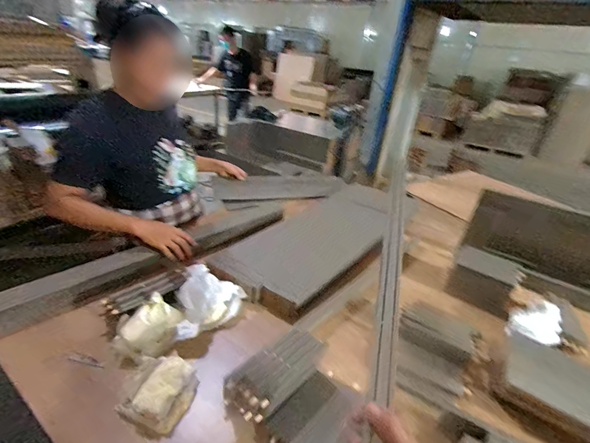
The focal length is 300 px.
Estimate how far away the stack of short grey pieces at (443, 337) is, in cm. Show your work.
Opposite edges: (400, 314), (474, 350)
Actual size ≈ 19.7 cm
Size in the image = √((474 − 400)² + (350 − 314)²) = 82 px
Depth = focal length × actual size / size in the image = 300 × 19.7 / 82 = 72.1 cm
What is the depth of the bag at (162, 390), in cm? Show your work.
Opposite edges: (182, 358), (137, 426)
Actual size ≈ 15.7 cm
Size in the image = √((182 − 137)² + (426 − 358)²) = 82 px
Depth = focal length × actual size / size in the image = 300 × 15.7 / 82 = 57.4 cm
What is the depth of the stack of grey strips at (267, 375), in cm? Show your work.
Opposite edges: (237, 408), (311, 334)
Actual size ≈ 19.8 cm
Size in the image = √((311 − 237)² + (408 − 334)²) = 105 px
Depth = focal length × actual size / size in the image = 300 × 19.8 / 105 = 56.6 cm
